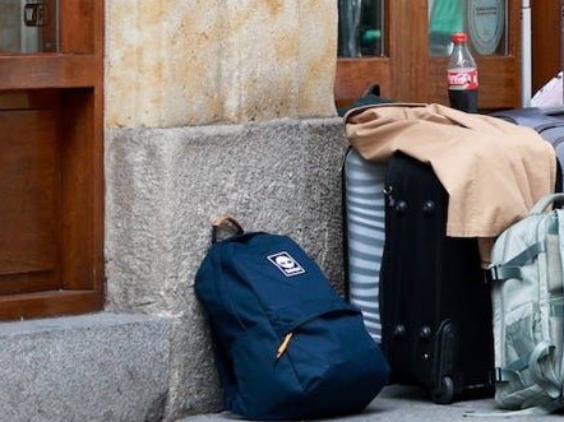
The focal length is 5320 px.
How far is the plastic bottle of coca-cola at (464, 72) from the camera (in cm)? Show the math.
Edges: (462, 32), (462, 111)
Physical size ≈ 22.2 cm
Size in the image = 111 - 32 = 79 px
Depth = focal length · physical size / size in the image = 5320 · 22.2 / 79 = 1495.0 cm
